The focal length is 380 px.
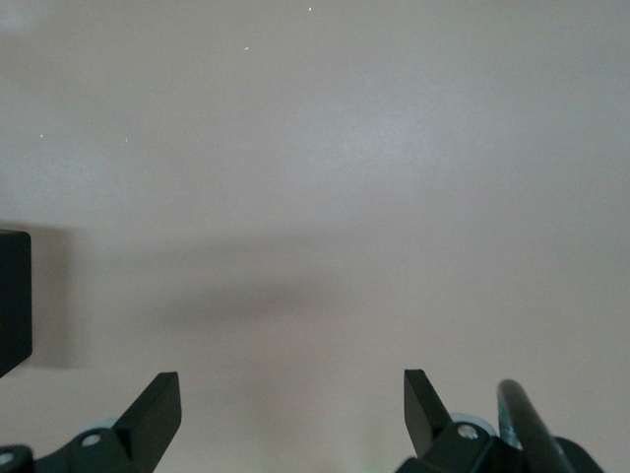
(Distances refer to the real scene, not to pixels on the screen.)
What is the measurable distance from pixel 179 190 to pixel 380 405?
19.82 inches

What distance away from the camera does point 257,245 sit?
0.631 meters

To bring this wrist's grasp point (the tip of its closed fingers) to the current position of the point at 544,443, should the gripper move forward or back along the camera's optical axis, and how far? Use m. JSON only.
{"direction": "back", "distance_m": 0.068}

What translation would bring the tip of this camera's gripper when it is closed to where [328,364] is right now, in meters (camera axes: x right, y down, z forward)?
(0.029, 0.158, 0.495)

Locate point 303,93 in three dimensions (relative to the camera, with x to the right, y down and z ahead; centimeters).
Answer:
(-2.2, -22.7, 59.5)

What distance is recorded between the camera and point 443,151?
60.2cm

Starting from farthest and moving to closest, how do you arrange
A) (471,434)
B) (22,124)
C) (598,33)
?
1. (22,124)
2. (598,33)
3. (471,434)

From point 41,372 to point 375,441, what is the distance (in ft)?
1.997

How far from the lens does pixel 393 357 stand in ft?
2.145

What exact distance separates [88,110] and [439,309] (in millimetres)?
660

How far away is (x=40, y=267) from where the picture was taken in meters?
0.644

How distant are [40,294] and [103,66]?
397mm

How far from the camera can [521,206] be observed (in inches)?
24.09

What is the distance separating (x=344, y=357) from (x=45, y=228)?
55.0 centimetres

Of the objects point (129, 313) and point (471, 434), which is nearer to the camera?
point (471, 434)

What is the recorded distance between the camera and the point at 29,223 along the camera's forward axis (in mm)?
633

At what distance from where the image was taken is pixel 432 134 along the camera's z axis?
59.9cm

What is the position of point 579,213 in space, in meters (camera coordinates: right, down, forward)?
(0.424, -0.040, 0.611)

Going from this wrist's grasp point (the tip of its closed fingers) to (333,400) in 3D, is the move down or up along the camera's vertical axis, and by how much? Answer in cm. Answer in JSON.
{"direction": "down", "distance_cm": 22.6}

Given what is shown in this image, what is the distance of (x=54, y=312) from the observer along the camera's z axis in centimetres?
65.6

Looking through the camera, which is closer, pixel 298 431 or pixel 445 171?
pixel 445 171

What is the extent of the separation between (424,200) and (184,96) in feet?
1.368

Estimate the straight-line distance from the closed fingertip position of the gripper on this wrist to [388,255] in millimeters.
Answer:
483

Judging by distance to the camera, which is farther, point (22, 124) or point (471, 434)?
point (22, 124)

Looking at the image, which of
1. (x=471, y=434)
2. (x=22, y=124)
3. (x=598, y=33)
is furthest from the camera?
(x=22, y=124)

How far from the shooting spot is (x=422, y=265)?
0.630 meters

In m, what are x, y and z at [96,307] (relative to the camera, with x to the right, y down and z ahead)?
(-0.381, 0.121, 0.653)
